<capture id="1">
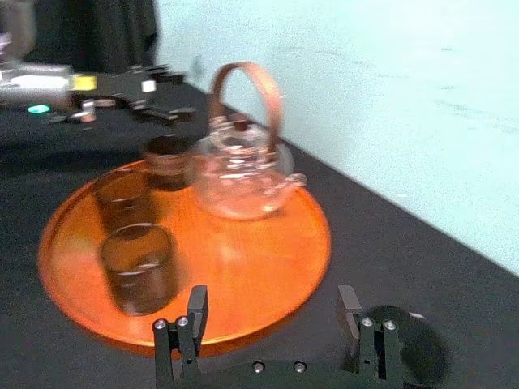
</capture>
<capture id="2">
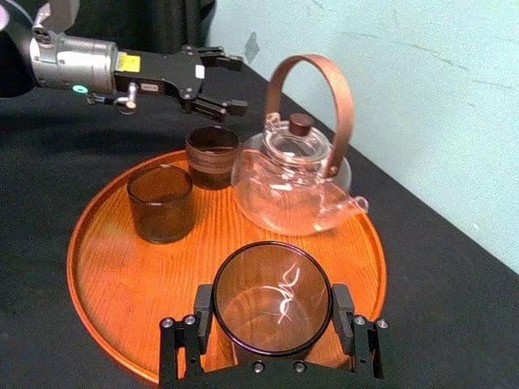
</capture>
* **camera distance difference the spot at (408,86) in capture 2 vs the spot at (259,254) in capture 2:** 247 millimetres.
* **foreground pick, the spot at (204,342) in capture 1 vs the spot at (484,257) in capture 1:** The spot at (204,342) in capture 1.
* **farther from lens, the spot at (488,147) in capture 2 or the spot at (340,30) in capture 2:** The spot at (340,30) in capture 2.
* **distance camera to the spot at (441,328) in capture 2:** 306 millimetres.
